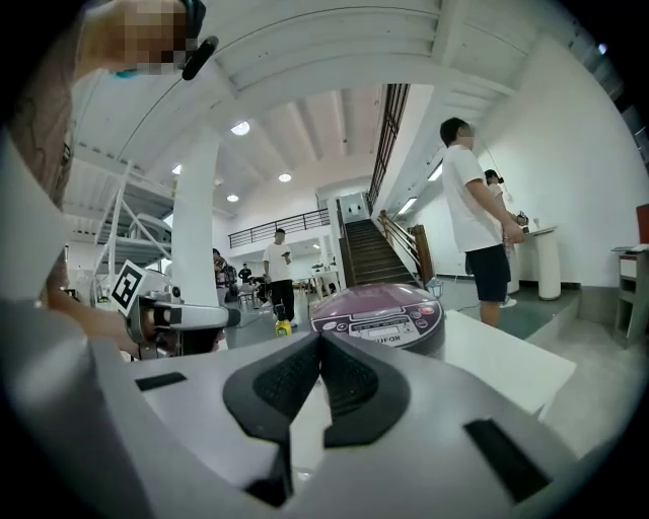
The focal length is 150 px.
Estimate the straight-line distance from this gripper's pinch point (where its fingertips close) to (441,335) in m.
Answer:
0.191

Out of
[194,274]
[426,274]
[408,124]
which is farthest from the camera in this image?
[426,274]

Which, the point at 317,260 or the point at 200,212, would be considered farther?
the point at 317,260

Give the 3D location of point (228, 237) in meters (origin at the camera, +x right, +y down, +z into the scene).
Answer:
(-5.434, -1.085, 7.935)

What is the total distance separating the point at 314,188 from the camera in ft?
24.066

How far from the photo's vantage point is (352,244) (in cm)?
497.4

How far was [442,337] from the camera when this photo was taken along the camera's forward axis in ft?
0.557

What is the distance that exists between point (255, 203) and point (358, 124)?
6.445 m

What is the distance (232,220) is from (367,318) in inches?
387.58

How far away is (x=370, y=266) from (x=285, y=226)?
17.117ft

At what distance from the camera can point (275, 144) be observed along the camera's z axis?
5.493 meters

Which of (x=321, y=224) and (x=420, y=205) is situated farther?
(x=321, y=224)

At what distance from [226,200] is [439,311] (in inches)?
388.95

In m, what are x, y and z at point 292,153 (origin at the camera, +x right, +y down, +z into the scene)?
(-1.447, -4.828, 6.308)

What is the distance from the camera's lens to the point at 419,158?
2.365 m

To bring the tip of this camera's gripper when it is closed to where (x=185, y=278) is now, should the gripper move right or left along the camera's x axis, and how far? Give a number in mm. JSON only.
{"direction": "left", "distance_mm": 970}

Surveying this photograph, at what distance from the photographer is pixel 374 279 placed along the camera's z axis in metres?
3.157

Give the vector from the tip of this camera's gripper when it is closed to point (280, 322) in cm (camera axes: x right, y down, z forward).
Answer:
(-15.2, 19.2, 42.1)

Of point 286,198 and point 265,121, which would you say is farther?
point 286,198

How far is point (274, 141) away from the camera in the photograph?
17.415 feet

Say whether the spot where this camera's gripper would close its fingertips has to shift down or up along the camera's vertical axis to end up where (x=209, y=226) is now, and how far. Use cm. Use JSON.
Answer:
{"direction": "up", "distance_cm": 30.3}

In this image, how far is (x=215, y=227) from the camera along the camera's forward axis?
717.7cm

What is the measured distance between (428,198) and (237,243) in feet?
29.347

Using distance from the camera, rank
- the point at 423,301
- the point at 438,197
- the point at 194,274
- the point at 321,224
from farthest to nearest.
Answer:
the point at 321,224 → the point at 438,197 → the point at 194,274 → the point at 423,301

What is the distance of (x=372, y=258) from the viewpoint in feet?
12.738

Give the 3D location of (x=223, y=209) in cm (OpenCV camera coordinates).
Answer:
(-567.0, -268.9, 760.2)

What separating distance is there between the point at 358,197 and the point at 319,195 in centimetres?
216.6
